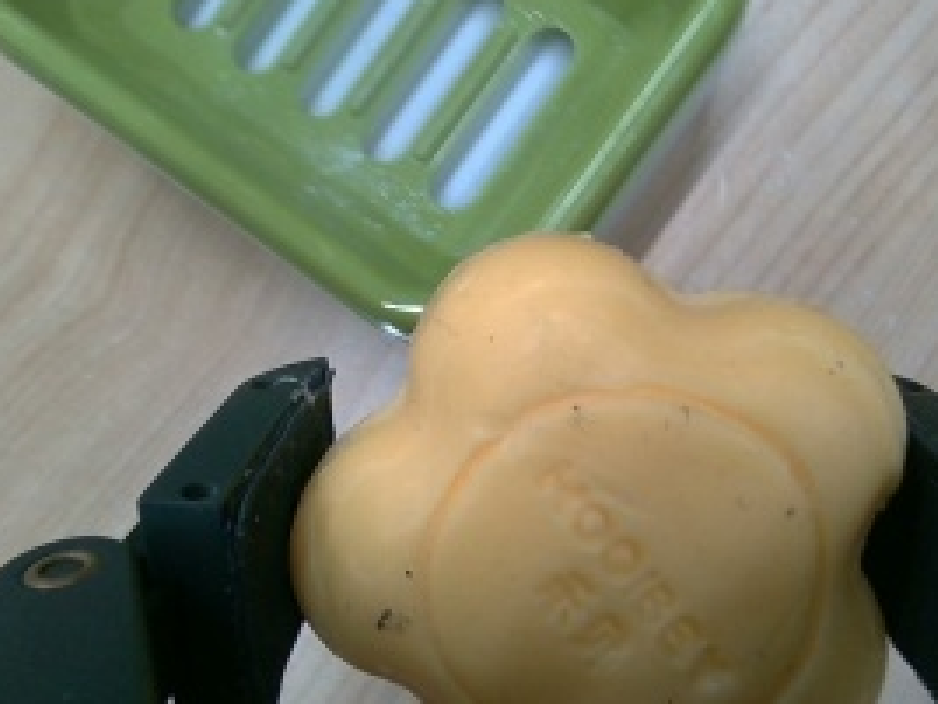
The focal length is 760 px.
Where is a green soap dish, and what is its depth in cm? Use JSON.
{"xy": [407, 120], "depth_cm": 15.3}
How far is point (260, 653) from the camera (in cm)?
7.1
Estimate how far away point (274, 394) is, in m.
0.087
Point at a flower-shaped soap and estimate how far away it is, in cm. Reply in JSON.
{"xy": [582, 527], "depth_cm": 6.3}
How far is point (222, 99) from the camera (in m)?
0.157
